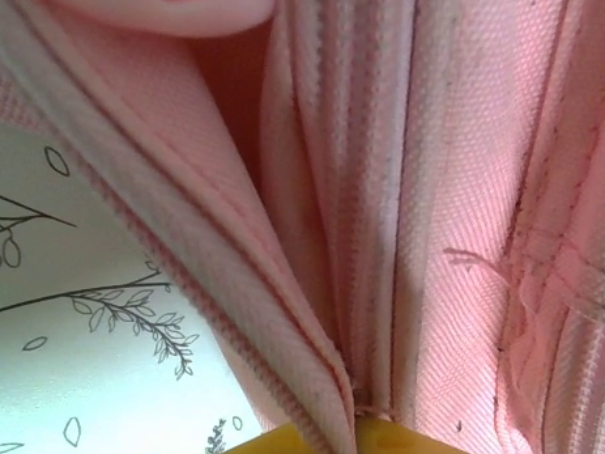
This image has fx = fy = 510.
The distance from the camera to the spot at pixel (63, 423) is 4.0 in.
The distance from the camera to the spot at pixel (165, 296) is 4.4 in.
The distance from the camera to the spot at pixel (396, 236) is 3.0 in.
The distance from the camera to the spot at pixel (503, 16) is 2.8 in.
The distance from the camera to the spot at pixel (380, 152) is 2.8 in.
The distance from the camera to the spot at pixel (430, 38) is 2.6 in.
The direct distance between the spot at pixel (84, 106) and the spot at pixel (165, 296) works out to 2.3 in.
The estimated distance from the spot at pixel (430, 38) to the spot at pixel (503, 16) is 0.5 in.
